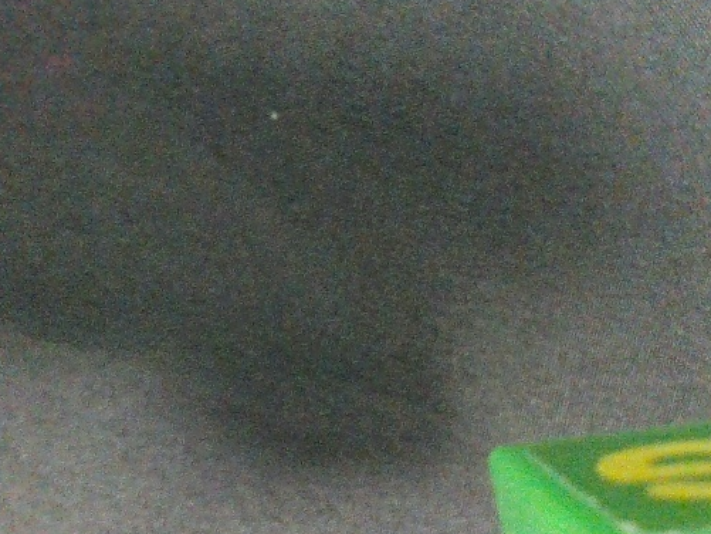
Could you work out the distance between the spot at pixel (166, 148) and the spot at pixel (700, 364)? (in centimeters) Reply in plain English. Taking depth into account, the spot at pixel (166, 148) and the spot at pixel (700, 364) are 9.4 centimetres apart.
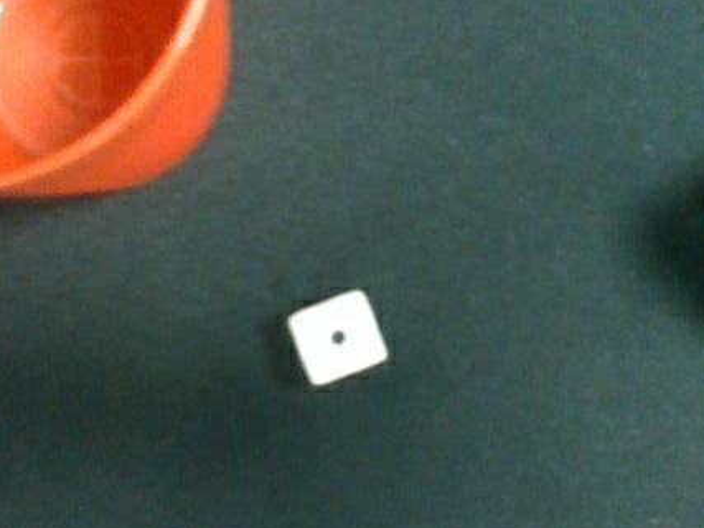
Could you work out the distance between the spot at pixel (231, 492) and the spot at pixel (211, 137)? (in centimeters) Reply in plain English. Taking depth into account, the spot at pixel (231, 492) and the spot at pixel (211, 137) are 7.9 centimetres apart.
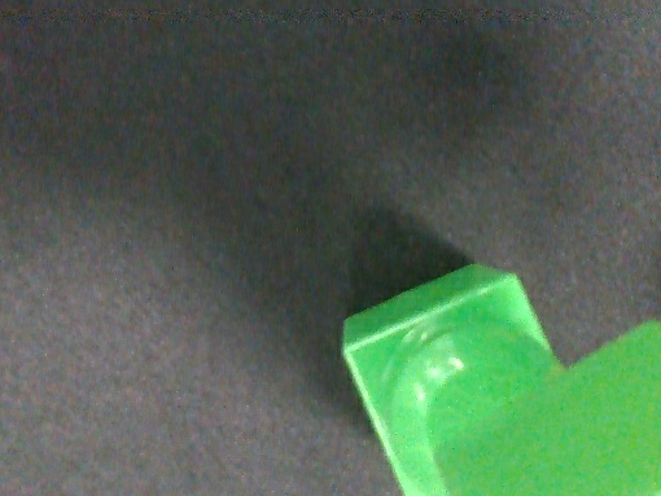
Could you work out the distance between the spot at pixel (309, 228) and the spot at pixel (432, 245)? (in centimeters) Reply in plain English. Taking depth into account, the spot at pixel (309, 228) and the spot at pixel (432, 245) are 2.6 centimetres apart.
